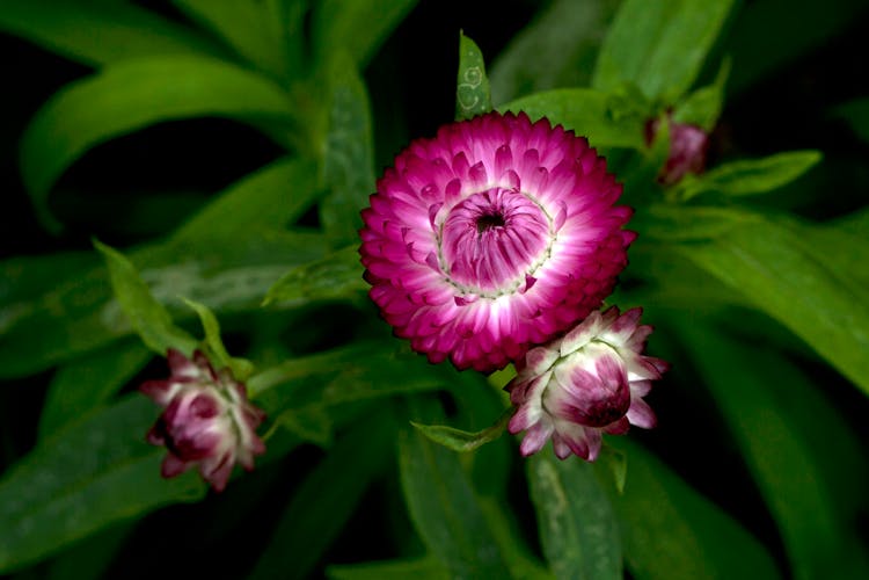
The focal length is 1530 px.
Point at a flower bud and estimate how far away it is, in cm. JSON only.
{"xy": [585, 385], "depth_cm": 23.0}
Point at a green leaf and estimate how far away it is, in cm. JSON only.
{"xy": [137, 111], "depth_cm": 34.7}
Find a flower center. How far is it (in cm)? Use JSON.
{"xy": [494, 241], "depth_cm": 22.9}
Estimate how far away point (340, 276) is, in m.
0.27
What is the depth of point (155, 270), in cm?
32.2
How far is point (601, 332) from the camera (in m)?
0.24
